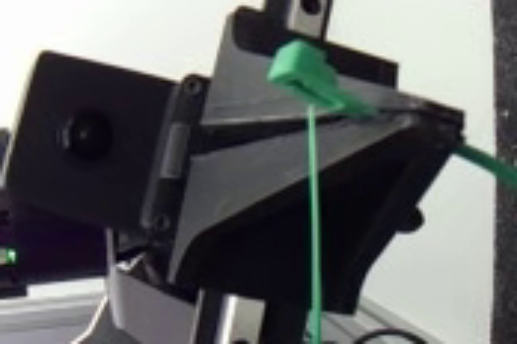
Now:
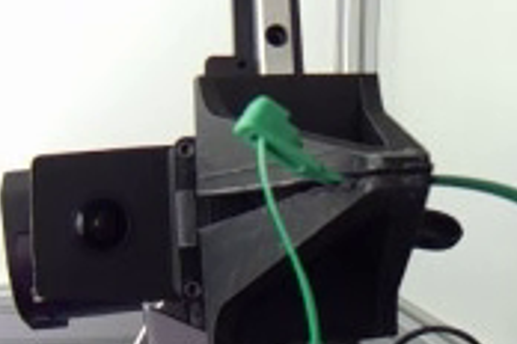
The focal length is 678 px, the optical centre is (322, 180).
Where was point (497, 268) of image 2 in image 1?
[450, 262]
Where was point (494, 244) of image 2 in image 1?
[446, 238]
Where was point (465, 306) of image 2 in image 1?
[419, 299]
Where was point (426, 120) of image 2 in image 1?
hidden
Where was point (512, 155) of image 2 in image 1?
hidden
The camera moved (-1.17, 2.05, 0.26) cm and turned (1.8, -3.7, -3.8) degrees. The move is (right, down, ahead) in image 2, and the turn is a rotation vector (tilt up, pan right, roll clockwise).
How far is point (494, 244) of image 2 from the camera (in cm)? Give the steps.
Match in image 1: (446, 238)
Lens distortion: small
With the camera's turn undone = (446, 238) rotated by (-1.8, 3.7, 3.8) degrees = (487, 270)
Parallax in y = 270 − 244 = 26 px
Pixels from centre = 270 − 180 = 90 px
Depth = (focal length × move down − pixels from centre × move ahead) ÷ parallax = (678 × 2.05 − 90 × 0.26) ÷ 26 = (1389.9 − 23.4) ÷ 26 = 1366.5 ÷ 26 = 52.6 cm
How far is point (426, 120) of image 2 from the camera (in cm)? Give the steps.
Match in image 1: hidden, so can't triangulate
Estimated depth ≈ 66.3 cm
